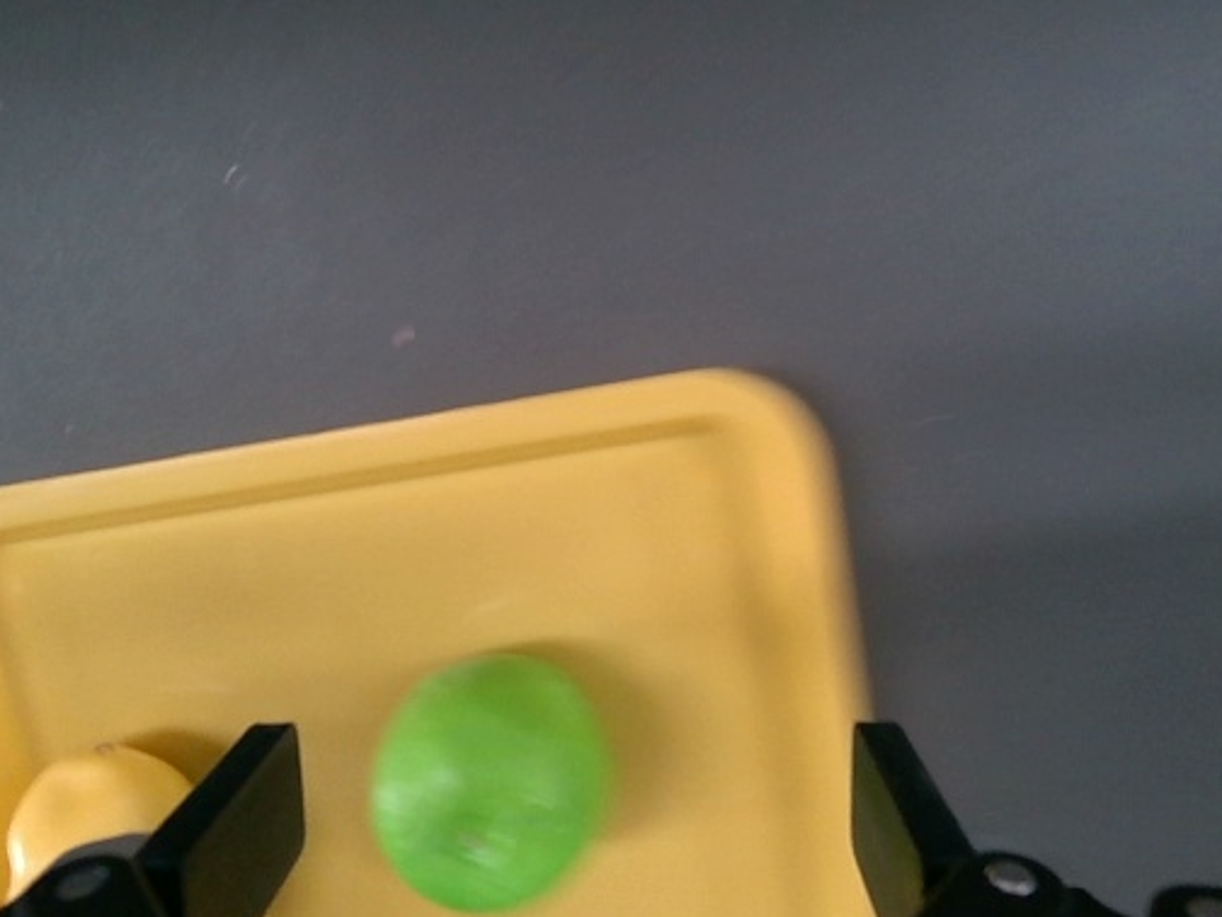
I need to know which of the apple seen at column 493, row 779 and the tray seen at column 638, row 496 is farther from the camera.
the tray
